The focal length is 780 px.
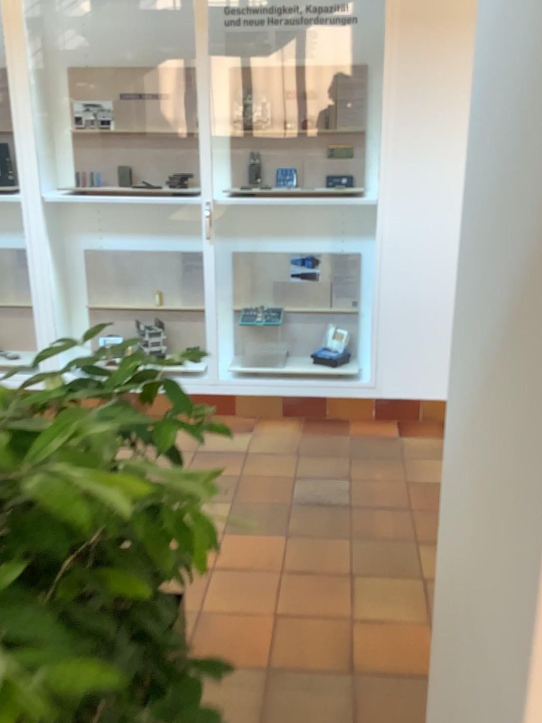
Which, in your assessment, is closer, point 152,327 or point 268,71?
point 268,71

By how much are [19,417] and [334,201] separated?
3.03m

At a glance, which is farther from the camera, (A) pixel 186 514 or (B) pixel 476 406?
(A) pixel 186 514

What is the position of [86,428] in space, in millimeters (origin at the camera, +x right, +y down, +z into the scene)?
(-252, 91, 1069)

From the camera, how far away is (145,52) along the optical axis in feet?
13.3

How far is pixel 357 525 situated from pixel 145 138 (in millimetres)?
2364

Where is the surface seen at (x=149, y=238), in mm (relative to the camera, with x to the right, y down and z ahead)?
(-676, -682, 4369)

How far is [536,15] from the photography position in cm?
69

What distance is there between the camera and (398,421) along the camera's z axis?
13.5 feet

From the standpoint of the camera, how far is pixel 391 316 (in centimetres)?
398

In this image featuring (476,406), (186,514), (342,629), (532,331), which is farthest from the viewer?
(342,629)

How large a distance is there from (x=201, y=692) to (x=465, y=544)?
4.35 feet

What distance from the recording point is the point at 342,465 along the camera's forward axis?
11.9 ft

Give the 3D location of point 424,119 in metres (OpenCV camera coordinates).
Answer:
(0.72, -1.14, 3.70)

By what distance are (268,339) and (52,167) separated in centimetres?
150

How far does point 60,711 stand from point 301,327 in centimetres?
361

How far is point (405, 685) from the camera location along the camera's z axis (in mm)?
2209

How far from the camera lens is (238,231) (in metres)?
4.29

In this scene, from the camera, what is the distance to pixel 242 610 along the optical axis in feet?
8.41

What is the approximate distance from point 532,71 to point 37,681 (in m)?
0.72

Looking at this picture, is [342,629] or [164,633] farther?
[342,629]

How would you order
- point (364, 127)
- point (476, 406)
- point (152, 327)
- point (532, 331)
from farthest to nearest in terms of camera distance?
1. point (152, 327)
2. point (364, 127)
3. point (476, 406)
4. point (532, 331)

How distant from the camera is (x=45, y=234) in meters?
4.35
